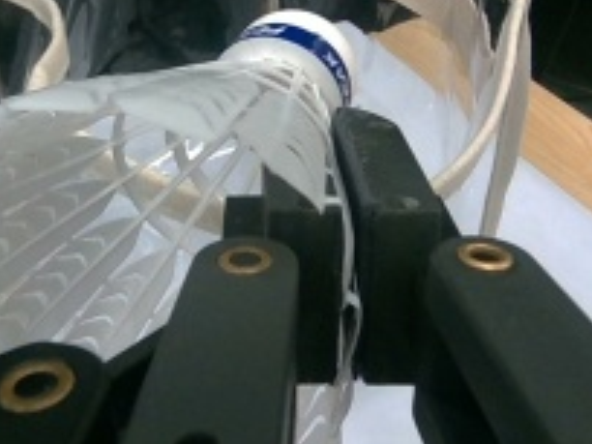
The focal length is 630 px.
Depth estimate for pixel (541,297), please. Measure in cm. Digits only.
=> 6.9
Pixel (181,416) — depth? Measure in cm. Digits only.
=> 5.5
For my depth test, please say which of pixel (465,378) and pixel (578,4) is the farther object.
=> pixel (578,4)
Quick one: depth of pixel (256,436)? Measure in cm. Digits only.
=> 5.3
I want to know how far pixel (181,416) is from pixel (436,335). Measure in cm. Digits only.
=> 3.7
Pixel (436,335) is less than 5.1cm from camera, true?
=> No
